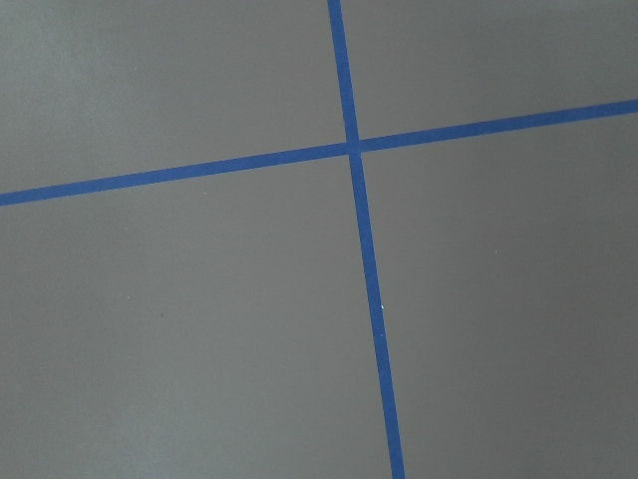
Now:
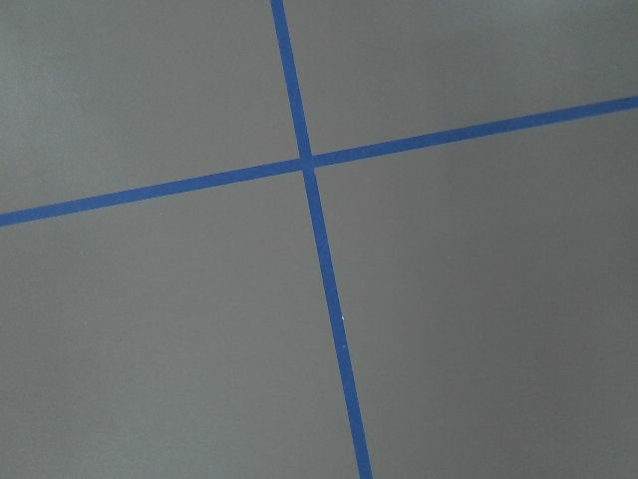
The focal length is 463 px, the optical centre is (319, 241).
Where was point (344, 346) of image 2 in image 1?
[382, 335]
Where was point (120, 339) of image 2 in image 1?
[160, 315]
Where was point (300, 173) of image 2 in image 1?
[346, 157]
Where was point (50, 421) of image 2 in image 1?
[91, 390]
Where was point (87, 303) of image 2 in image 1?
[130, 278]
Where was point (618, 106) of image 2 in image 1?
out of view
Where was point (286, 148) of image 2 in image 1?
[333, 131]
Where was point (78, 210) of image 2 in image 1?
[123, 185]
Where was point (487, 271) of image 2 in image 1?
[535, 268]
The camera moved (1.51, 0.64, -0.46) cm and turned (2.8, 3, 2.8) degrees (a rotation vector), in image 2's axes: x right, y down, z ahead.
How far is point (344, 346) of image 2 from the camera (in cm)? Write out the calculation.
Same point in image 1: (382, 335)
Lens distortion: small
Corrected for the turn = (382, 335) rotated by (-2.8, -3, -2.8) degrees = (363, 356)
Shift in x = 363 - 344 = 19 px
Pixels from centre = 363 - 319 = 44 px
Depth = (focal length * move right - pixels from centre * move ahead) / shift = (463 * 1.51 - 44 * (-0.46)) / 19 = (699.13 - (-20.24)) / 19 = 719.37 / 19 = 37.9 cm
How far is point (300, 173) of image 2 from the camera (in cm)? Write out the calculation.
Same point in image 1: (346, 157)
Lens distortion: small
Corrected for the turn = (346, 157) rotated by (-2.8, -3, -2.8) degrees = (318, 180)
Shift in x = 318 - 300 = 18 px
Pixels from centre = 318 - 319 = -1 px
Depth = (focal length * move right - pixels from centre * move ahead) / shift = (463 * 1.51 - (-1) * (-0.46)) / 18 = (699.13 - 0.46) / 18 = 698.67 / 18 = 38.8 cm
